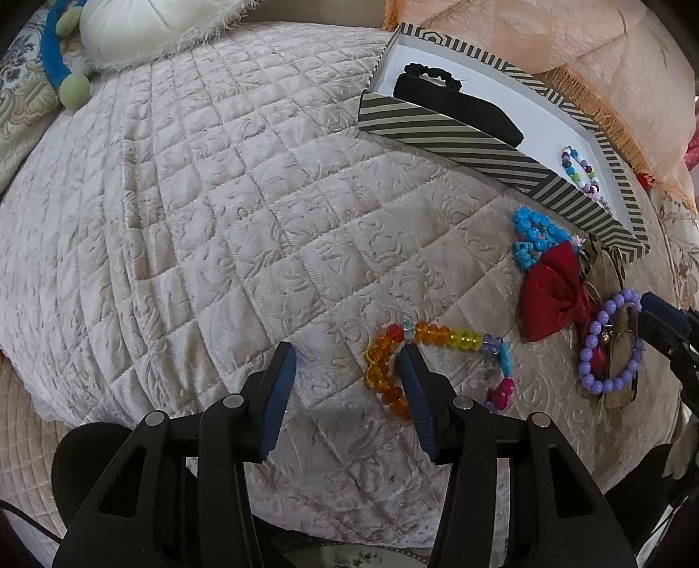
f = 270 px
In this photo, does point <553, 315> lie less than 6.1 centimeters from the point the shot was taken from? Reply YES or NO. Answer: NO
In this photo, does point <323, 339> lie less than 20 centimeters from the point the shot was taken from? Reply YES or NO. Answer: YES
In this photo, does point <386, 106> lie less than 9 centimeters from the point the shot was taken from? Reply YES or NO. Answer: NO
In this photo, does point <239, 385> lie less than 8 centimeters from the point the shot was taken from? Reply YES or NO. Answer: NO
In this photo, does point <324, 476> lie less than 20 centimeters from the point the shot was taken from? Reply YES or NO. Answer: YES
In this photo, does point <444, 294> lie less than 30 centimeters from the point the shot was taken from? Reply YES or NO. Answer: YES
